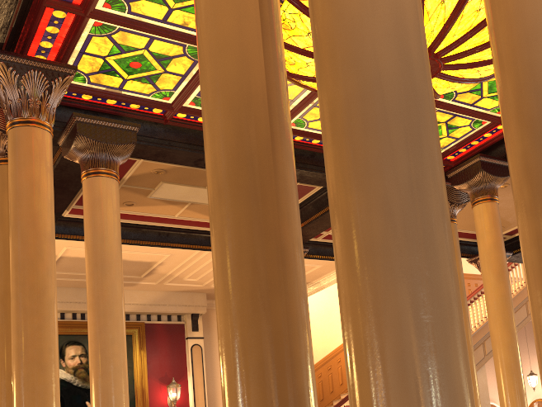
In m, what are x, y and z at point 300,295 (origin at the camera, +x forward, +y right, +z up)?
(2.68, 0.11, -0.34)

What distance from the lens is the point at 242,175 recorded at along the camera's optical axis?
2.77 m

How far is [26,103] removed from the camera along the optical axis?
6.78 m

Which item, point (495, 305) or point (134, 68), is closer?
point (134, 68)

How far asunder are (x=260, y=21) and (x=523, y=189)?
1.24 m

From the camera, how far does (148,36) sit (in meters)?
7.12

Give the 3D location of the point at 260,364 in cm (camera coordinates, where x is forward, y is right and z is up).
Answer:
(252, -3, -56)

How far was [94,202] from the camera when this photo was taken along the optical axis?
768 centimetres

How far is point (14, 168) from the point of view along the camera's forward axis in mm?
6608

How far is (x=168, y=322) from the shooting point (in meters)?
16.2

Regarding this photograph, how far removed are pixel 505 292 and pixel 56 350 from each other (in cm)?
548

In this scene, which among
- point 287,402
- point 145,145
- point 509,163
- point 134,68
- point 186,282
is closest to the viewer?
point 287,402

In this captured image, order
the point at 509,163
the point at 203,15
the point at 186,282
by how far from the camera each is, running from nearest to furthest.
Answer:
1. the point at 509,163
2. the point at 203,15
3. the point at 186,282

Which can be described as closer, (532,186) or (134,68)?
(532,186)

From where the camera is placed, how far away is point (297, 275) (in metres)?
2.70

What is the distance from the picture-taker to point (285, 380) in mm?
2506

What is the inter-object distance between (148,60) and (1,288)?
2.53m

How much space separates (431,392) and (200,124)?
23.5ft

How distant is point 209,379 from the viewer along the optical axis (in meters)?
16.4

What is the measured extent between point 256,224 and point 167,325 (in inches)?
548

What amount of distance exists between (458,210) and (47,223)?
19.1 feet

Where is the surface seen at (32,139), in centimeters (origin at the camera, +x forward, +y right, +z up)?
(669, -200, 51)

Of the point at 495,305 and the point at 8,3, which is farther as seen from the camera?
the point at 495,305
